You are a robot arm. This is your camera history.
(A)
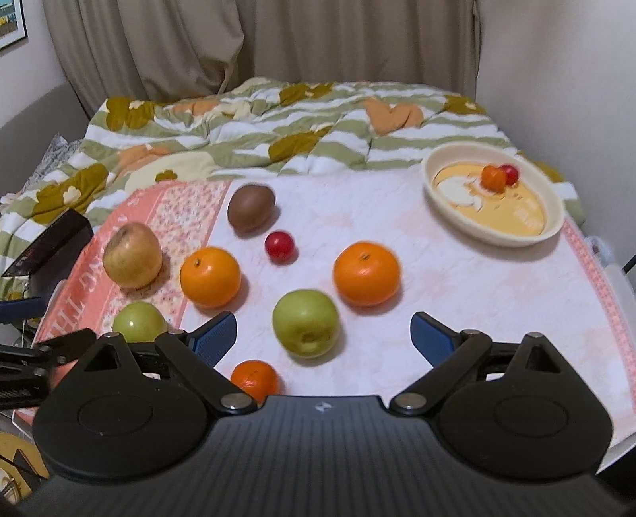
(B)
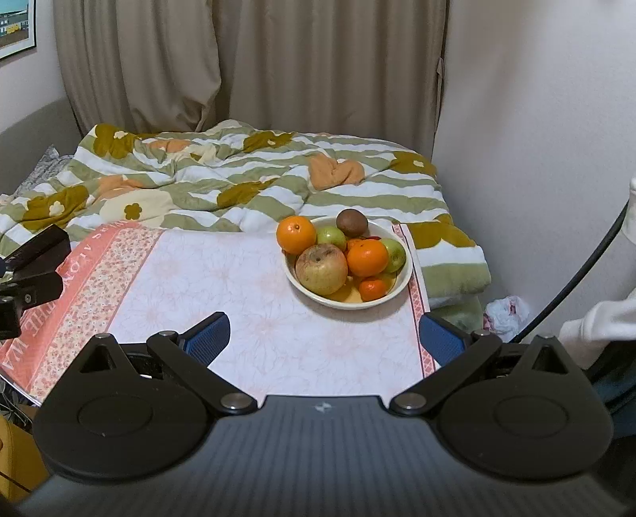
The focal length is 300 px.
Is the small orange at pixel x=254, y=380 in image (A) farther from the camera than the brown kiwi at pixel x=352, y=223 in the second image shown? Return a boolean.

False

